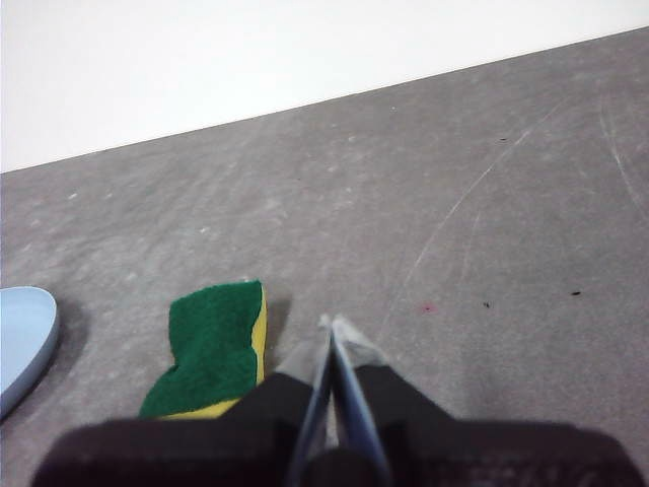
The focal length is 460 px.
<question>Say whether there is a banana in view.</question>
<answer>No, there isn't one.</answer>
<question>Which has more distance from the camera: the sponge at (x=215, y=349) or the point at (x=300, y=99)?</question>
<answer>The point at (x=300, y=99).</answer>
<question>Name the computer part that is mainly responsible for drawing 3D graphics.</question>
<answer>The graphics card (GPU).</answer>
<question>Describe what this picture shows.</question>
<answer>A gripper reaches over a scuffed grey surface with a green and yellow sponge and part of a light blue dish-like object on the left.</answer>
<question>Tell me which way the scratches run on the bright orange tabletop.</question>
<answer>The tabletop is grey rather than orange, and its longest scratch runs diagonally up to the right.</answer>
